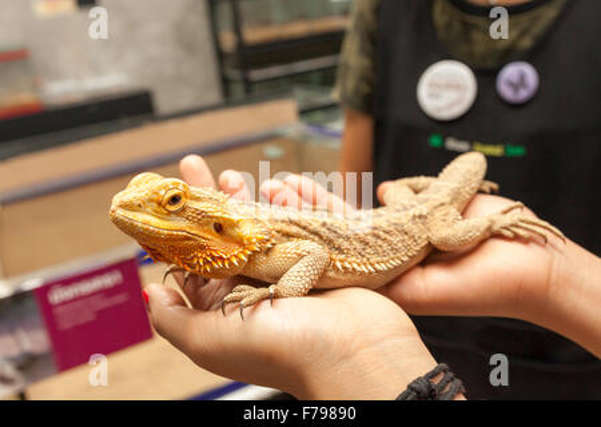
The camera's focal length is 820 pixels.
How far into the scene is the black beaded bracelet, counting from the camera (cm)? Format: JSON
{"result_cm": 50.5}

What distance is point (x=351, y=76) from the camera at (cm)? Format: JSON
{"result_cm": 81.3}

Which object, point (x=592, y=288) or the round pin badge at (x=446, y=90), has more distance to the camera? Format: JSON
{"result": "round pin badge at (x=446, y=90)"}

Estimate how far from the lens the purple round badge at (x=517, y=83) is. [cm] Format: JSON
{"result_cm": 71.4}

